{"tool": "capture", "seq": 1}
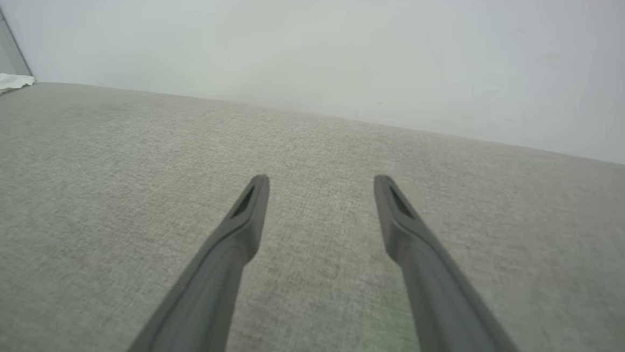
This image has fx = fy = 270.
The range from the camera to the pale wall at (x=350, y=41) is 16.4 inches.
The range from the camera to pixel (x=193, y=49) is 20.2 inches.
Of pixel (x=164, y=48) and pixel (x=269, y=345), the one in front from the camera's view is pixel (x=269, y=345).
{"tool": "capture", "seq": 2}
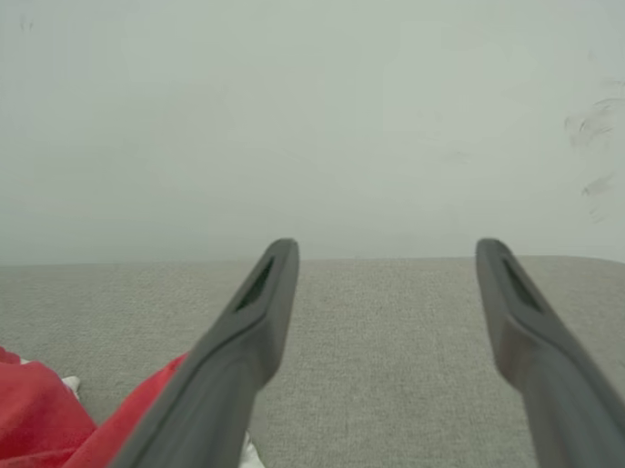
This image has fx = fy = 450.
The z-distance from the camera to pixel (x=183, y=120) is 24.3 inches.
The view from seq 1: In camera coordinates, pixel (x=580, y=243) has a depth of 5.6 inches.
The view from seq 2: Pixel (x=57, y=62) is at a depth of 23.9 inches.
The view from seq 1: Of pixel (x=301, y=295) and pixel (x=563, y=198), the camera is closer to pixel (x=301, y=295).
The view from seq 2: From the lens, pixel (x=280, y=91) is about 23.0 inches away.
